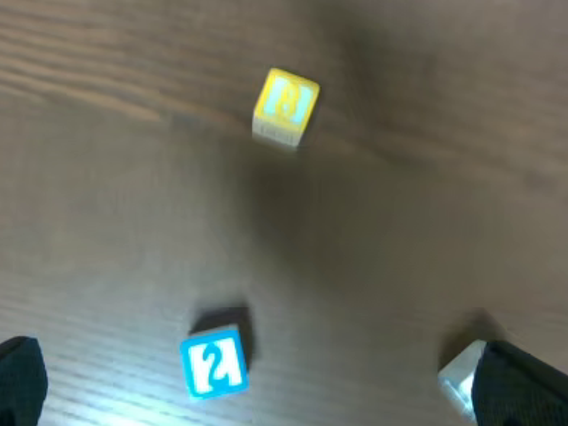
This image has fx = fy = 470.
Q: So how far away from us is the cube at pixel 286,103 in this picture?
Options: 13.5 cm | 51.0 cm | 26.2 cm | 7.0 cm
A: 26.2 cm
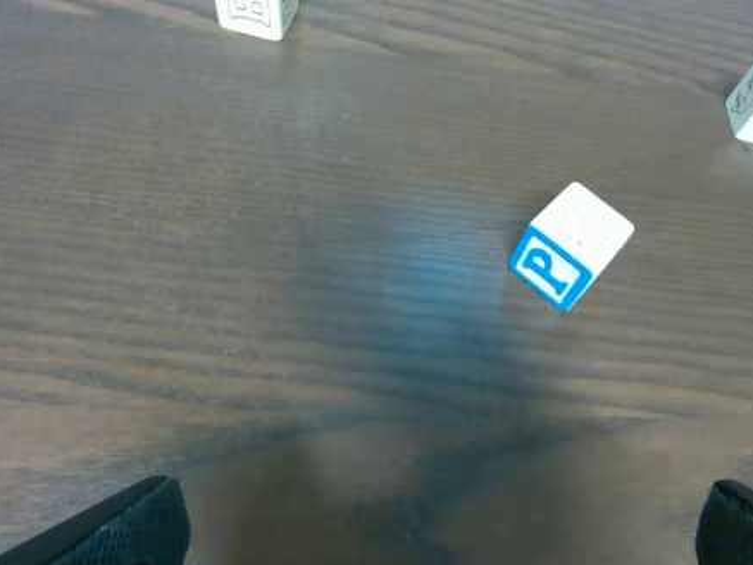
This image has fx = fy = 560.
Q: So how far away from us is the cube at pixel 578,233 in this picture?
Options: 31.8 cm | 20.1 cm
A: 20.1 cm
